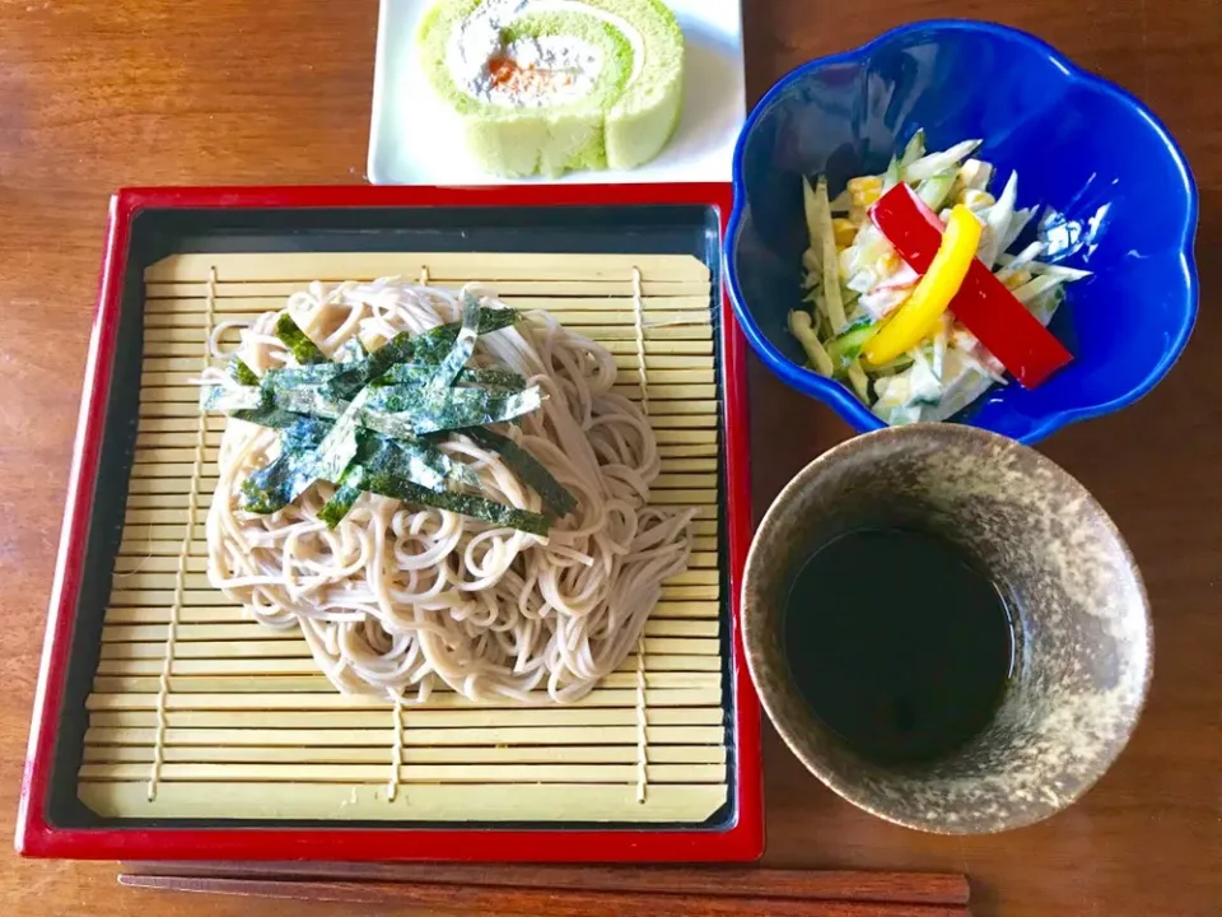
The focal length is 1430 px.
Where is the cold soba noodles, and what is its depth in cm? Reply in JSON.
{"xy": [466, 498], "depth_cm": 35.6}
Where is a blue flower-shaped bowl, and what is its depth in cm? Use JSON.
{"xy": [1054, 170], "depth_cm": 39.9}
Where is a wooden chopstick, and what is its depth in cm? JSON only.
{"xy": [616, 880], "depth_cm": 36.9}
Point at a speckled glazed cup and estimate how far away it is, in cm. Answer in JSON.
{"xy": [1036, 585], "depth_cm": 34.1}
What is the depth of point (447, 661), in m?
0.37
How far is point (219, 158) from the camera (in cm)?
44.0
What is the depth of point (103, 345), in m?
0.40
